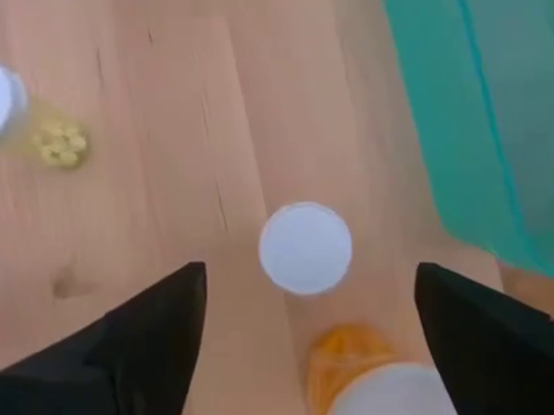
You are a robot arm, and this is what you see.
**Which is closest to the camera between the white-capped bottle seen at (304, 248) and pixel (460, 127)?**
the white-capped bottle seen at (304, 248)

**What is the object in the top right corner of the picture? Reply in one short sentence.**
It is a teal, see-through plastic bin or tray.

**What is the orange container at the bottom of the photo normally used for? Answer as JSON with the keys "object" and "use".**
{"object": "orange bottle", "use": "holding pills or other small items"}

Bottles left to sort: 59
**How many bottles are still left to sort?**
59 bottles

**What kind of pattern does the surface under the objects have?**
Wood grain

